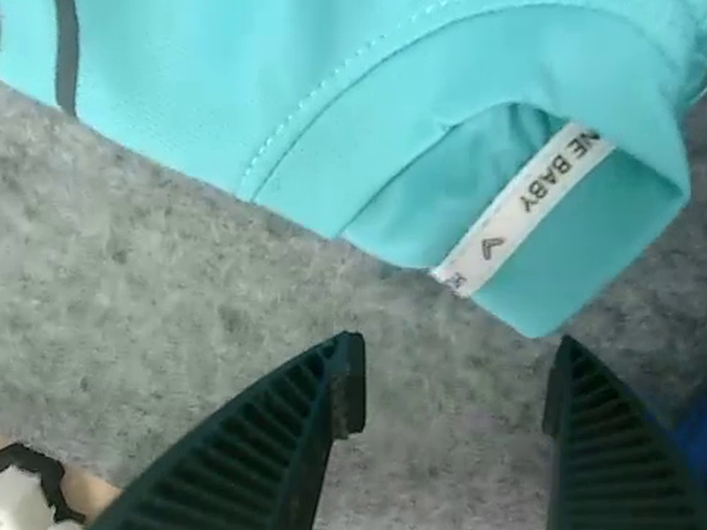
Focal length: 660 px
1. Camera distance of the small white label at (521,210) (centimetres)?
Close to 13.9 cm.
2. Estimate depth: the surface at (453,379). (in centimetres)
It's about 18.6 cm away.
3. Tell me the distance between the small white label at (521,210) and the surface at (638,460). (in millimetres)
About 61 mm, straight-line.
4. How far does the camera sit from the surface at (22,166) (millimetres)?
Roughly 172 mm from the viewpoint.
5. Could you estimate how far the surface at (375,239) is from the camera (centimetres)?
Roughly 15.3 cm from the viewpoint.
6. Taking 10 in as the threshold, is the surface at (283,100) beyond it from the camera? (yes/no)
no
